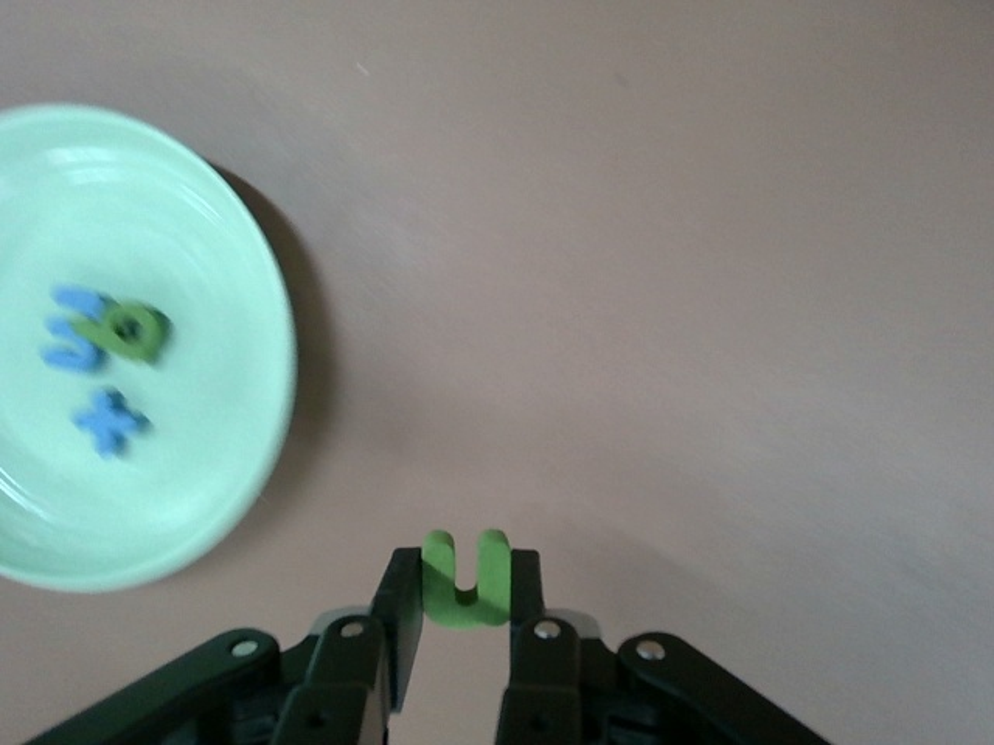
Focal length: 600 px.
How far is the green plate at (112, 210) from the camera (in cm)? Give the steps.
Actual span ≈ 18.7 cm
Opposite edges: (147, 126), (147, 581)
Span in the image = 581 − 126 = 455 px
Distance from the camera = focal length × actual span ÷ span in the image = 600 × 18.7 ÷ 455 = 24.7 cm
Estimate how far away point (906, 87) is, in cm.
23.8
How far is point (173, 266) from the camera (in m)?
0.27
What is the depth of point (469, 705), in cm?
26.6
